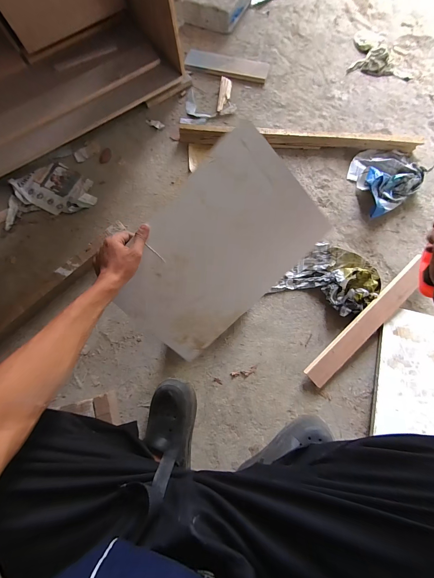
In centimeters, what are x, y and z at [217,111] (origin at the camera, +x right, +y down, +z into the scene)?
(0.3, -63.9, 86.2)

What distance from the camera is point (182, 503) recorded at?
1.140 ft

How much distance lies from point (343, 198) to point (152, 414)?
2.769 feet

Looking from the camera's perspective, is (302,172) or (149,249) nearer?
(149,249)

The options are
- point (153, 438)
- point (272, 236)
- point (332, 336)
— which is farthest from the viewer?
point (332, 336)

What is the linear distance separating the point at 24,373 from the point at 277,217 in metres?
0.471

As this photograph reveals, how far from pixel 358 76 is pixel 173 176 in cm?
76.7

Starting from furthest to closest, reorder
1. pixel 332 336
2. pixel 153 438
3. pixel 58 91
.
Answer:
pixel 58 91 > pixel 332 336 > pixel 153 438

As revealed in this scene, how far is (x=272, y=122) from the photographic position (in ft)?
2.941

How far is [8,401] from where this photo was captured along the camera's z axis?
26.9 cm

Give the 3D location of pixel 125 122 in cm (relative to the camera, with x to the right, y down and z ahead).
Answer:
(-33.4, -61.3, 87.8)

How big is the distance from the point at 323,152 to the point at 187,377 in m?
0.853

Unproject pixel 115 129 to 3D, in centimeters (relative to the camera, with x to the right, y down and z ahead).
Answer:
(-36.9, -58.0, 86.8)

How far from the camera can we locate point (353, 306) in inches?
25.72

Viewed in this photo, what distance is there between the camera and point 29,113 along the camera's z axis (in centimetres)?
80.0

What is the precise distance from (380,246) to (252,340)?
484 millimetres

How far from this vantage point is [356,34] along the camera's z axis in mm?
925

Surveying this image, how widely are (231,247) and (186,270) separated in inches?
3.99

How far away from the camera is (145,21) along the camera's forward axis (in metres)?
0.859

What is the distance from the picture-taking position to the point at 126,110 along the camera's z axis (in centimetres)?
88.1

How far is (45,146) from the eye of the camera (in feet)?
2.732

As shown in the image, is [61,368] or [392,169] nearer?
[61,368]

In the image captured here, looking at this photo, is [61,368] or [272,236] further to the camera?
[272,236]
